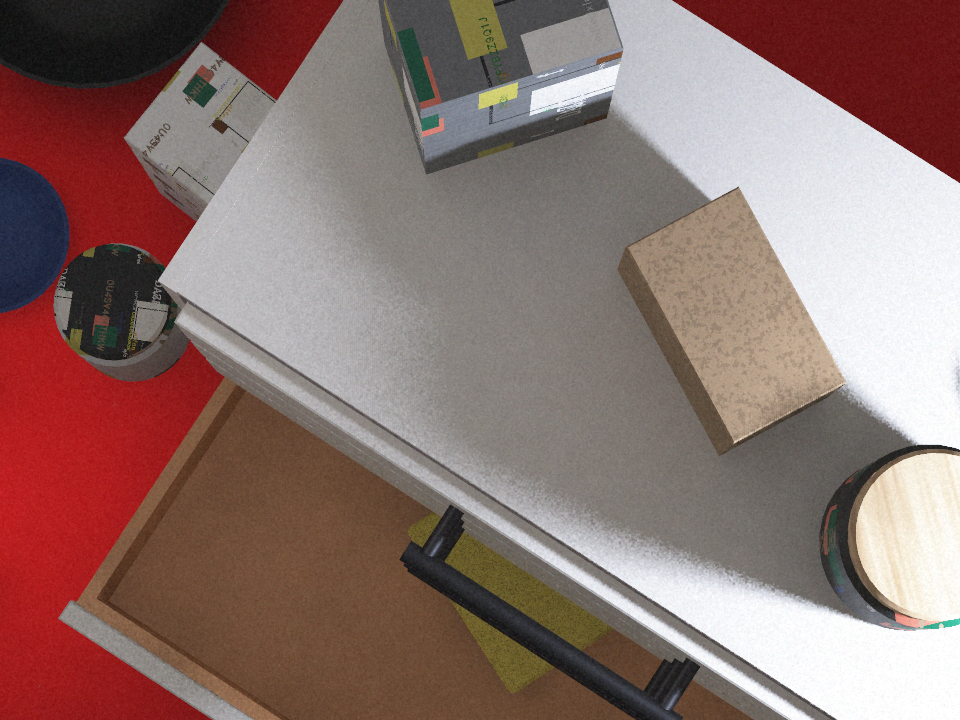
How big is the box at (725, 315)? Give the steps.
Actual span ≈ 10.0 cm
Edges: (674, 221), (783, 420)
Span in the image = √((783 − 674)² + (420 − 221)²) = 227 px
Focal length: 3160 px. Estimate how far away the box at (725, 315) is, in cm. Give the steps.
Depth = focal length × actual span / span in the image = 3160 × 10.0 / 227 = 139.2 cm
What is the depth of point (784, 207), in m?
1.48
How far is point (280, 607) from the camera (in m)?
1.81
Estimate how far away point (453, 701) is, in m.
1.81
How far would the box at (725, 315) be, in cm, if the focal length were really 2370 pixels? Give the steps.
Depth = focal length × actual span / span in the image = 2370 × 10.0 / 227 = 104.4 cm
